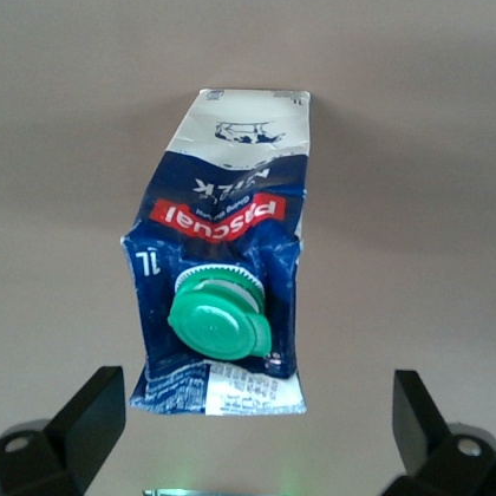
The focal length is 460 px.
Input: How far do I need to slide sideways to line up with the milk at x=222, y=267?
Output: left by 12 mm
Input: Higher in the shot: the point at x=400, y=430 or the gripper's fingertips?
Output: the gripper's fingertips
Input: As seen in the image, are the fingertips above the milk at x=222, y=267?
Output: no
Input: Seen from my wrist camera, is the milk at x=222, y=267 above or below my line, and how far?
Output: up by 44 mm
